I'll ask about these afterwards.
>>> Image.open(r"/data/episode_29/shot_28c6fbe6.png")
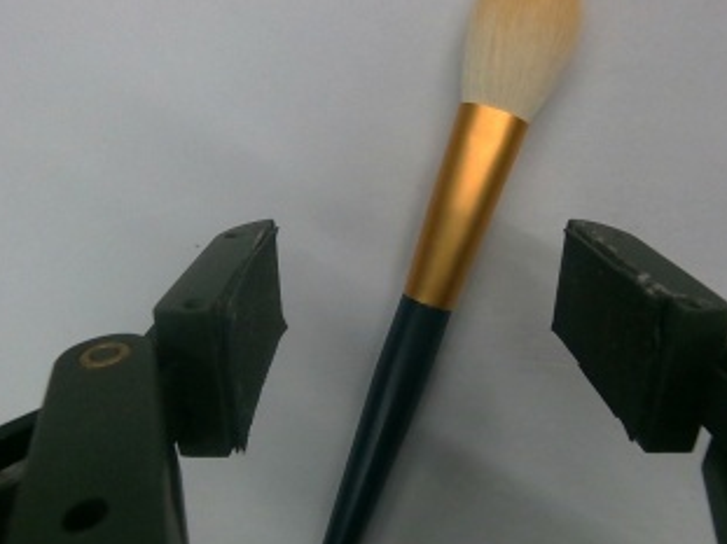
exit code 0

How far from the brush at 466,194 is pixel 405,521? approx 3.3 inches
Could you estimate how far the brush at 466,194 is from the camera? I'd say 4.3 inches.
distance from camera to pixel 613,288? Somewhere near 3.2 inches.
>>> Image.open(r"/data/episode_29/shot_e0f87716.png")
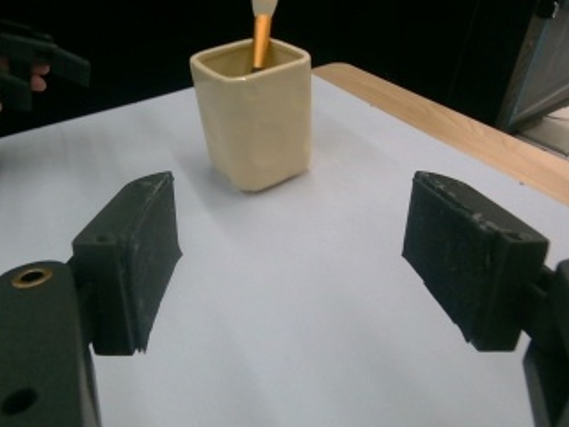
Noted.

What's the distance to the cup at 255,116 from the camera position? Looks like 12.0 inches.
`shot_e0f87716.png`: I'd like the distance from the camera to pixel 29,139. 18.3 inches from the camera.
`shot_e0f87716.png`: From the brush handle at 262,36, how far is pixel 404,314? That's roughly 10.2 inches.
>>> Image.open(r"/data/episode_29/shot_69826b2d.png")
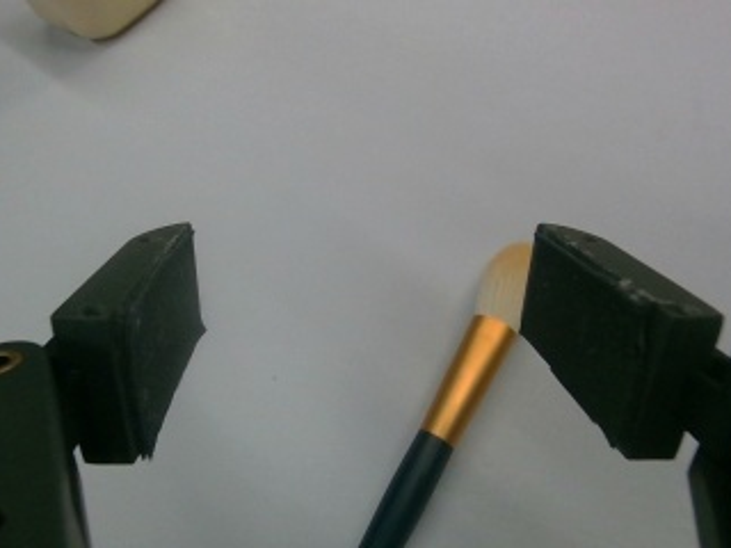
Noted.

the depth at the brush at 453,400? About 6.3 inches from the camera.
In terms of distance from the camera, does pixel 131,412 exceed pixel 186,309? no
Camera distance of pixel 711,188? Somewhere near 7.8 inches.
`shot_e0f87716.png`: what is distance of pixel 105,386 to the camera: Depth: 8.7 inches.
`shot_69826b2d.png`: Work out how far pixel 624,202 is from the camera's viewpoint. About 7.9 inches.
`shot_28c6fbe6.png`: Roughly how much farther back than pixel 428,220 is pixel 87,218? 1.1 inches more distance.
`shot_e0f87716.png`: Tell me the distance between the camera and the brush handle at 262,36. It's 13.5 inches away.
